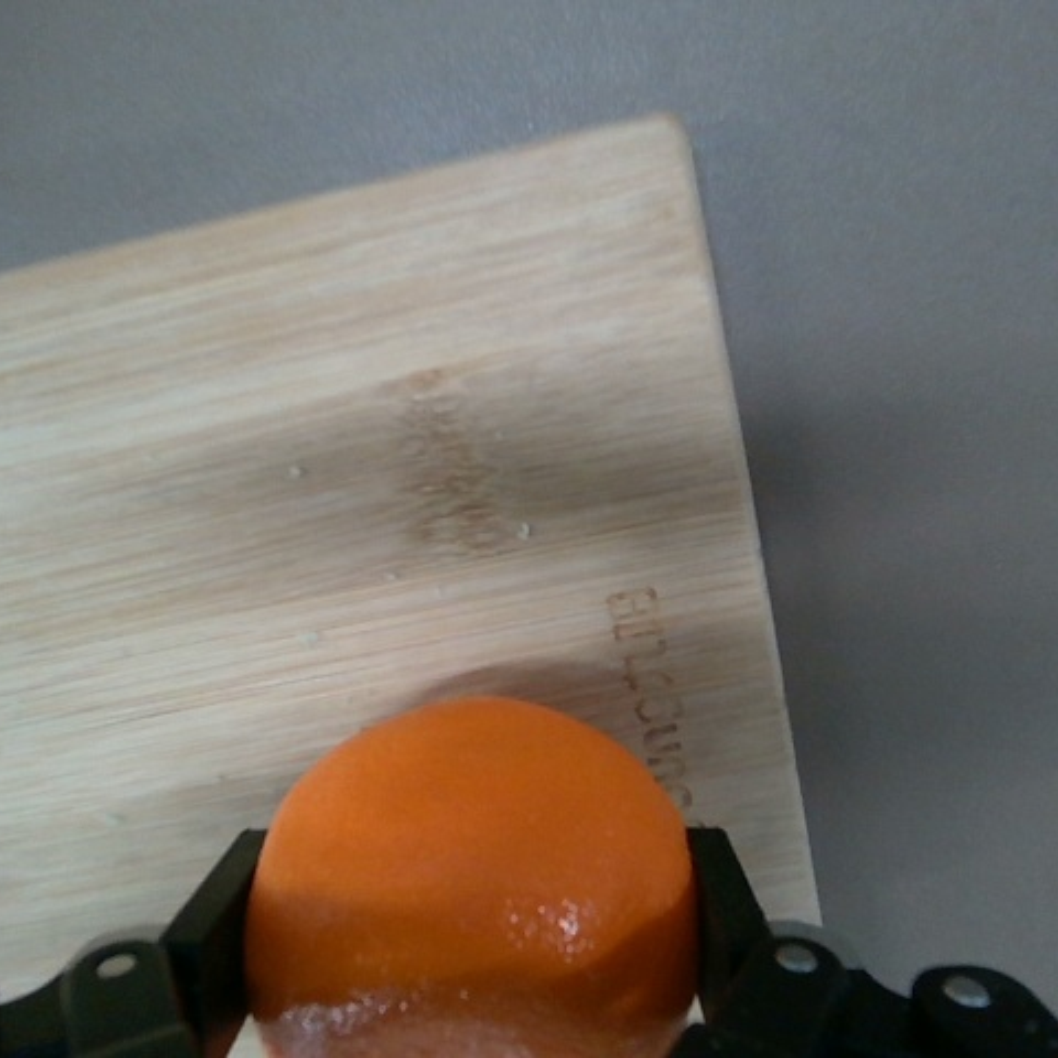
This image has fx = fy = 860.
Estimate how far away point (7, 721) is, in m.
0.180
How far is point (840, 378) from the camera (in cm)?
17.1
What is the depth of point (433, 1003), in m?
0.114
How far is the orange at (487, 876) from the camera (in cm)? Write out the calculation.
True size ≈ 6.6 cm
Endpoints: (256, 876), (691, 876)
Size in the image = 691 - 256 = 435 px
Depth = focal length * true size / size in the image = 860 * 6.6 / 435 = 13.0 cm
